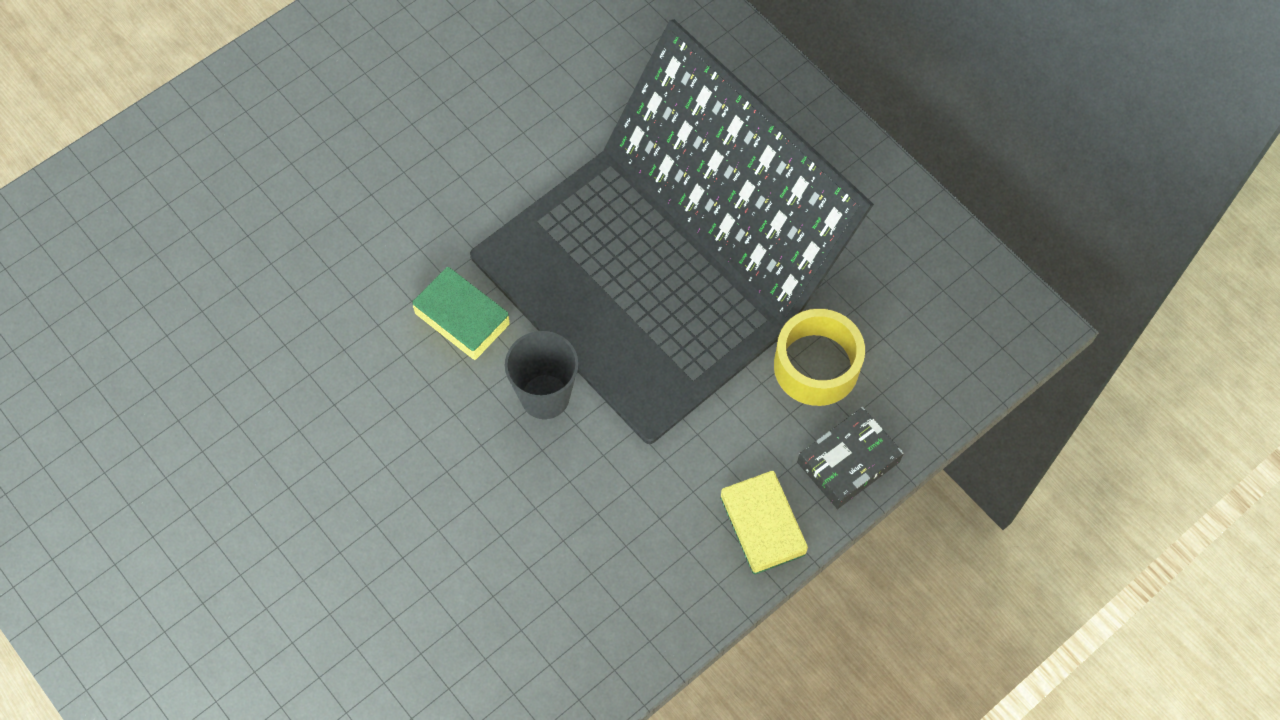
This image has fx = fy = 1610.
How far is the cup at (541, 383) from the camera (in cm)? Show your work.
True size ≈ 9.2 cm
Endpoints: (541, 331), (541, 418)
Apparent size = 418 − 331 = 87 px
Distance from the camera = focal length × true size / apparent size = 1610 × 9.2 / 87 = 170.3 cm
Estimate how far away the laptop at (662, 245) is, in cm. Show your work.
True size ≈ 33.5 cm
Endpoints: (571, 344), (781, 118)
Apparent size = √((781 − 571)² + (344 − 118)²) = 309 px
Distance from the camera = focal length × true size / apparent size = 1610 × 33.5 / 309 = 174.5 cm
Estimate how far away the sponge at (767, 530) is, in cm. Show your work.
True size ≈ 9.6 cm
Endpoints: (745, 480), (781, 563)
Apparent size = √((781 − 745)² + (563 − 480)²) = 90 px
Distance from the camera = focal length × true size / apparent size = 1610 × 9.6 / 90 = 171.7 cm
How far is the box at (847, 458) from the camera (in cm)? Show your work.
True size ≈ 9.4 cm
Endpoints: (815, 483), (884, 431)
Apparent size = √((884 − 815)² + (483 − 431)²) = 86 px
Distance from the camera = focal length × true size / apparent size = 1610 × 9.4 / 86 = 176.0 cm
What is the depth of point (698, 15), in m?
1.960
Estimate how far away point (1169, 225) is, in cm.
175.7
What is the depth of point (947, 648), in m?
2.552
